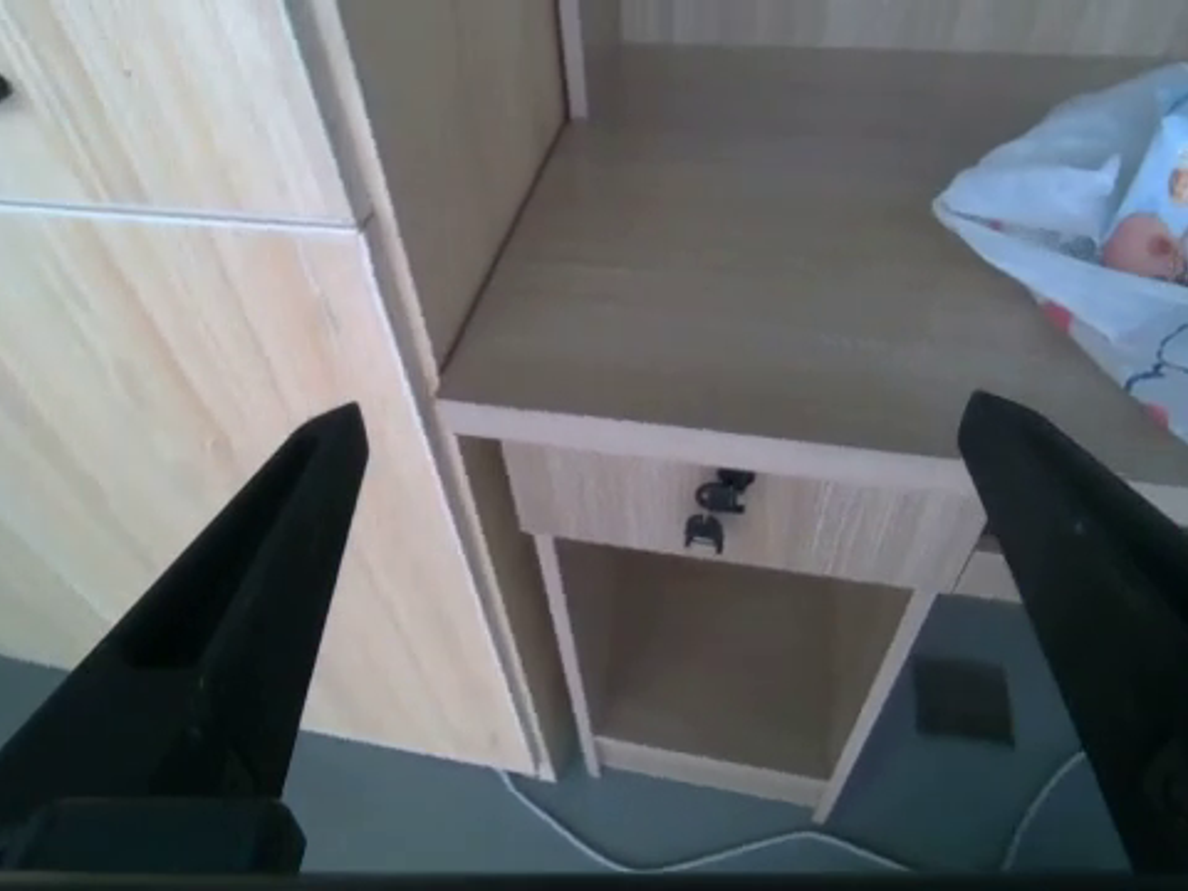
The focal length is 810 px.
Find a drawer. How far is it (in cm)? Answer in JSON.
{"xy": [884, 535], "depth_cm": 47.9}
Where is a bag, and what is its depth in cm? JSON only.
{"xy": [1174, 209], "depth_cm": 41.4}
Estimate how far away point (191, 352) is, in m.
0.464
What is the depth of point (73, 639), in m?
0.868
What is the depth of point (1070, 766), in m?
0.932
